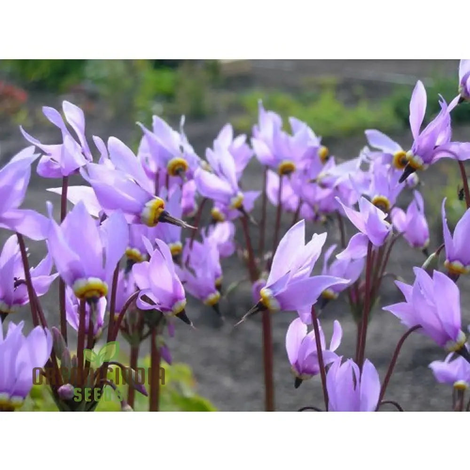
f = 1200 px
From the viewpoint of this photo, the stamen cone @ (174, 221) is 26 cm away.
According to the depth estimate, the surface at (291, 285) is 26 cm from the camera.
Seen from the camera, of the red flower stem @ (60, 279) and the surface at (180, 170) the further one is the surface at (180, 170).
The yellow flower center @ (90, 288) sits 25 cm from the camera.
